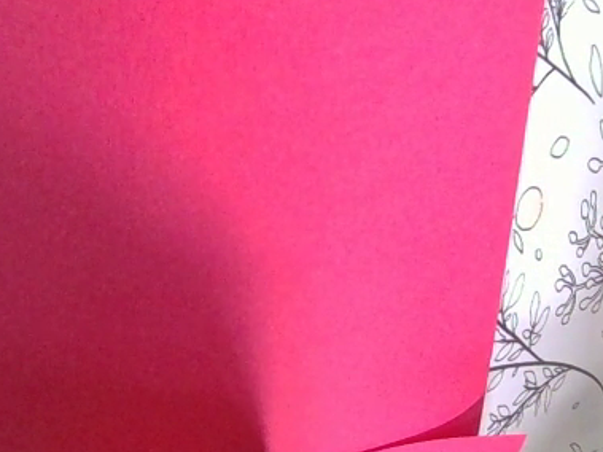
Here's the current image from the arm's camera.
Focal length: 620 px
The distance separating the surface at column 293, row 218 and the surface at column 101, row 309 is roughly 3 cm.
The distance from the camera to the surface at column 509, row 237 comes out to 12 cm.
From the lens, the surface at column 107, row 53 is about 6 cm away.
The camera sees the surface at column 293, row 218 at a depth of 8 cm.
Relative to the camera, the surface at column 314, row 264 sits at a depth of 9 cm.
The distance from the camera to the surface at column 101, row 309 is 7 cm.
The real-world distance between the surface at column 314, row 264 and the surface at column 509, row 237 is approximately 5 cm.
